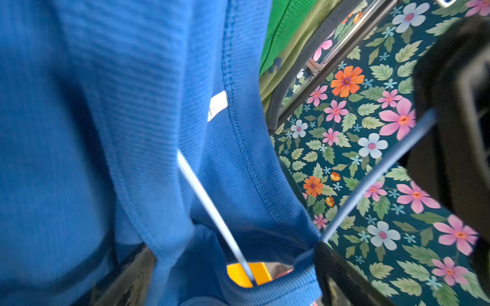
The distance from the fingertips to the blue fabric near x=114, y=71 is 9.3 centimeters.
